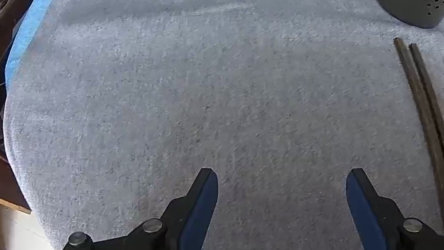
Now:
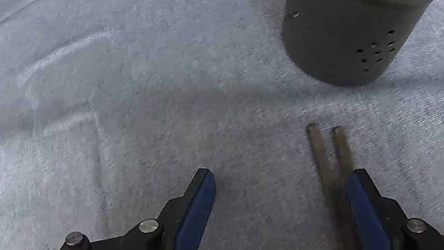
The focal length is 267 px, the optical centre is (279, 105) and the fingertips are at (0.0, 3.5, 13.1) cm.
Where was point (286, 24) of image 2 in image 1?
out of view
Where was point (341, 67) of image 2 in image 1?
[415, 7]
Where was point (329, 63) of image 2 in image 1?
[408, 5]
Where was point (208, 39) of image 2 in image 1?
out of view
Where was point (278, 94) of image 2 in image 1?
[376, 20]
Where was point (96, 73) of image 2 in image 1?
out of view
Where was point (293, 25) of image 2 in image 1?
out of view
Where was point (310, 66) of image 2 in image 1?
[395, 6]
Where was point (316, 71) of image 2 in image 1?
[398, 13]
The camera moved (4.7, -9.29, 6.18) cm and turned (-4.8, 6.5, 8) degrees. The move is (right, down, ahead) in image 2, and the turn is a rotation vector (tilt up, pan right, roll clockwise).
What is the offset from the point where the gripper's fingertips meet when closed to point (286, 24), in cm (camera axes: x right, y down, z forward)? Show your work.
Same point in image 1: out of view, so can't triangulate
Depth by eye ≈ 14.9 cm
Right of the camera ≈ 0.4 cm
Down from the camera ≈ -4.7 cm
Offset = (right, down, depth) − fingertips = (0.4, -4.7, 14.9) − (0.0, 3.5, 13.1) = (0.4, -8.2, 1.8) cm
Is that point where the fingertips would close? no
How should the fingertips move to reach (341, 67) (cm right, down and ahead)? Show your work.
Same point in image 1: (415, 7)
Lens distortion: too large to triangulate
Depth by eye ≈ 13.7 cm
Right of the camera = (x − centre x) × depth ÷ focal length = (341 − 279) × 13.7 ÷ 267 = 3.2 cm
Down from the camera = (y − centre y) × depth ÷ focal length = (67 − 105) × 13.7 ÷ 267 = -1.9 cm
Offset = (right, down, depth) − fingertips = (3.2, -1.9, 13.7) − (0.0, 3.5, 13.1) = (3.2, -5.4, 0.6) cm
Is that point where the fingertips would close? no
